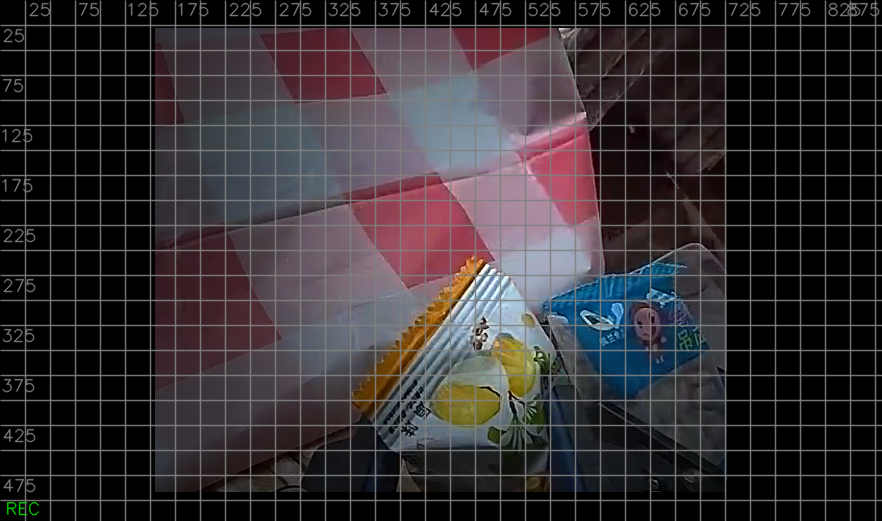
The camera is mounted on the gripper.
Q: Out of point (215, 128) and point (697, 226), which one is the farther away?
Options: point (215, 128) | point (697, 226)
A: point (697, 226)
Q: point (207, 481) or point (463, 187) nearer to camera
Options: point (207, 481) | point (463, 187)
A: point (207, 481)
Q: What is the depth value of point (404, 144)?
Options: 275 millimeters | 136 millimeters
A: 275 millimeters
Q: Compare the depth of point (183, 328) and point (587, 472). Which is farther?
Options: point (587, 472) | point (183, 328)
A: point (183, 328)
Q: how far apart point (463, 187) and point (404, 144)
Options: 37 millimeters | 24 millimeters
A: 37 millimeters
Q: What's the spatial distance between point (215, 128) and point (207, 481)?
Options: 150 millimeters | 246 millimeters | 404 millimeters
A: 150 millimeters
